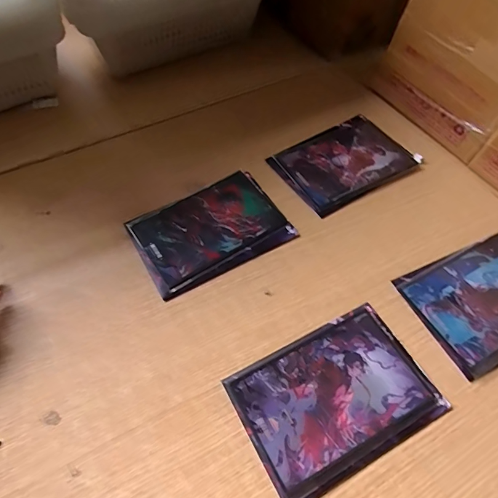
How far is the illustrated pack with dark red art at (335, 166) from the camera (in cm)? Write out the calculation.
Opposite edges: (267, 162), (422, 158)
True span ≈ 22.4 cm
Span in pixels = √((422 − 267)² + (162 − 158)²) = 155 px
Focal length ≈ 390 px
Distance from the camera = focal length × true span / span in pixels = 390 × 22.4 / 155 = 56.4 cm
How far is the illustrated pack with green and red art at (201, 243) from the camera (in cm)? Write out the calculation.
Opposite edges: (143, 264), (272, 201)
True span ≈ 18.2 cm
Span in pixels = √((272 − 143)² + (264 − 201)²) = 144 px
Distance from the camera = focal length × true span / span in pixels = 390 × 18.2 / 144 = 49.3 cm
